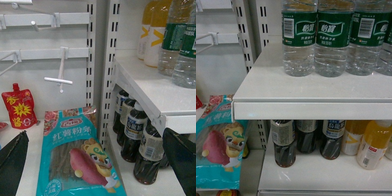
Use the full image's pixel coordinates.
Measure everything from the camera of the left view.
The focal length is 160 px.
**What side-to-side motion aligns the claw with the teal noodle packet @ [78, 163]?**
left: 1.1 cm

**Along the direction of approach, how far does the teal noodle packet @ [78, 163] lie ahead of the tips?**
19.6 cm

